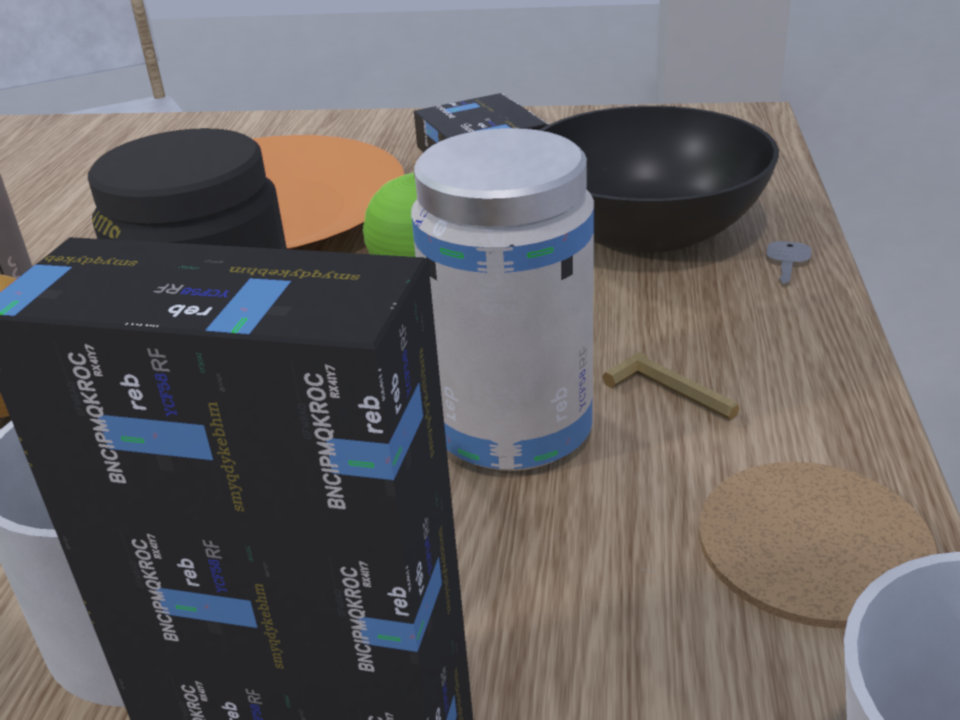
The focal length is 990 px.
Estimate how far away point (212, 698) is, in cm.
26.7
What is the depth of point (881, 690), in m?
0.272
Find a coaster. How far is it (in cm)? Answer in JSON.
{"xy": [807, 538], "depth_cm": 37.7}
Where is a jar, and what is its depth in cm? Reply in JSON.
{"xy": [509, 292], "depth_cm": 37.2}
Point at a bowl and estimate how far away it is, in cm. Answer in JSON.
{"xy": [668, 169], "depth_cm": 64.5}
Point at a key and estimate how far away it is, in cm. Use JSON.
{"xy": [788, 257], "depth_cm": 56.5}
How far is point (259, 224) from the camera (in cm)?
40.3
